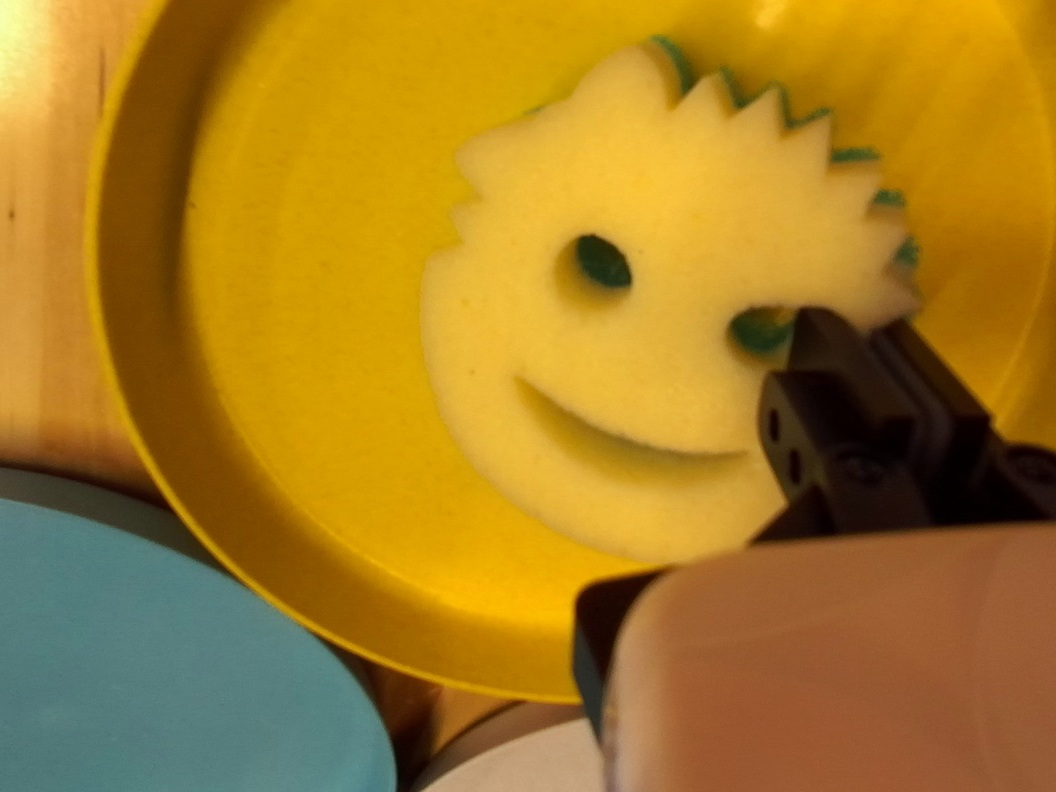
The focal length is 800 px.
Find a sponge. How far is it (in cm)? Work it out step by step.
Location: (628, 354)
Edges: (507, 498), (779, 89)
Apparent size = √((779 - 507)² + (498 - 89)²) = 491 px
True size ≈ 9.9 cm
Depth = focal length × true size / apparent size = 800 × 9.9 / 491 = 16.1 cm
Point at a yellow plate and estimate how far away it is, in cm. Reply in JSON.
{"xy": [301, 431], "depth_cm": 22.6}
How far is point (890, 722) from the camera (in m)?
0.063
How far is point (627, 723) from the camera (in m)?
0.069
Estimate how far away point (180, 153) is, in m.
0.179
